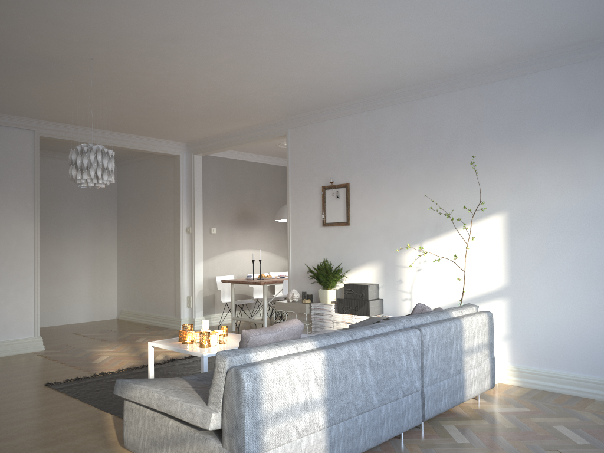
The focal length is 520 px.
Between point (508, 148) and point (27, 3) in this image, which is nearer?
point (27, 3)

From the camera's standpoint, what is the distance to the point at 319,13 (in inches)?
138

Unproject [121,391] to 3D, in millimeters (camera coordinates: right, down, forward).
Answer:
(-992, 862, 2878)

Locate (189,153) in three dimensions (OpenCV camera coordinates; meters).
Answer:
(-1.70, -1.24, 7.91)

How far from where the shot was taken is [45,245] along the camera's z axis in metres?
8.30

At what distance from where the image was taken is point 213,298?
27.0 ft

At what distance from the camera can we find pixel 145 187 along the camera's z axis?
28.0 feet

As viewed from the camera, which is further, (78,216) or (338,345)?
(78,216)

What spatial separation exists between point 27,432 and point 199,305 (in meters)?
4.35

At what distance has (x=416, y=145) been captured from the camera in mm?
5221

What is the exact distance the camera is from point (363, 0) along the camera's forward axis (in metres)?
3.35

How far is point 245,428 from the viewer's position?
2.25 metres

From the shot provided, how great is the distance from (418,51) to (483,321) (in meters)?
2.20

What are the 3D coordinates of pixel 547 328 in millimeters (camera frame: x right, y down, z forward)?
(2040, 778, 4354)

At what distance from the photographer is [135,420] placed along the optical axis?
113 inches

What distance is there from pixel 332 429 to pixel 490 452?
106cm

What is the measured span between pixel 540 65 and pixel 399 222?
1.90 meters

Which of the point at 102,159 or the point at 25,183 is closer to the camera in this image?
the point at 102,159

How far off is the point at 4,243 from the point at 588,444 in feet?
19.9

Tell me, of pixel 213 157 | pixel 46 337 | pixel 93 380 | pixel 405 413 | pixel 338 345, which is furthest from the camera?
pixel 213 157

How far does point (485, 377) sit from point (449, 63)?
103 inches

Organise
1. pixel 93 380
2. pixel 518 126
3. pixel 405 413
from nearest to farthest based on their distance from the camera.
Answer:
pixel 405 413 < pixel 518 126 < pixel 93 380

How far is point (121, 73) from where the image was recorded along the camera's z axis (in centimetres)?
467
